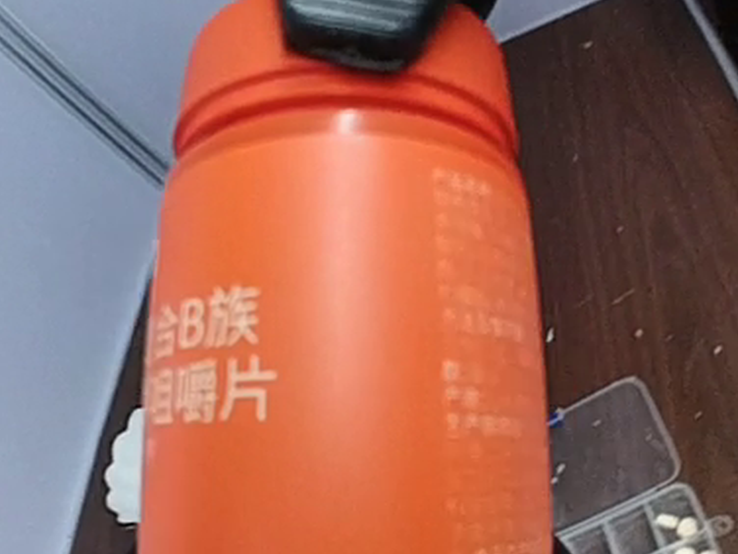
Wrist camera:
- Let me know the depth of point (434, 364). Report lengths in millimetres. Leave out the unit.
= 62
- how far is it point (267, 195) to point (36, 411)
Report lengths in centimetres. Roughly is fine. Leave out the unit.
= 72
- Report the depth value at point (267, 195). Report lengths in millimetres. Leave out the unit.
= 65
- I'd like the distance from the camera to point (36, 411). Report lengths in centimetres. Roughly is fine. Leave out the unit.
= 67
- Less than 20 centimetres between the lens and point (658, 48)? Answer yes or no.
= No.
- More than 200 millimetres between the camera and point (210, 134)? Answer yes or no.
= No.
